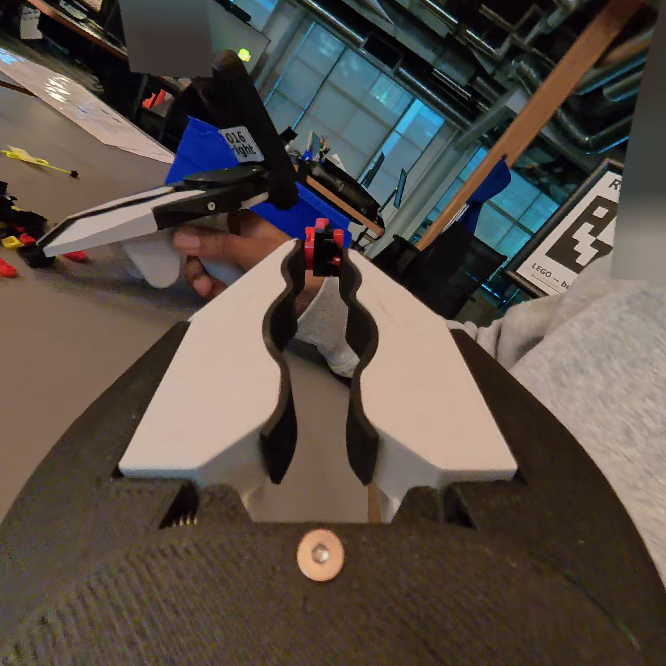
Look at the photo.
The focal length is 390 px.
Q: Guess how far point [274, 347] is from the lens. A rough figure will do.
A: 92 mm
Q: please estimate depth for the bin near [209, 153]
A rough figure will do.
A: 521 mm
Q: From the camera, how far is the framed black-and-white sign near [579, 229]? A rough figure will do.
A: 781 mm
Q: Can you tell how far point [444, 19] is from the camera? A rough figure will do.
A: 3774 mm
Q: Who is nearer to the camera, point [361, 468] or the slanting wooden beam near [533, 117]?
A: Point [361, 468]
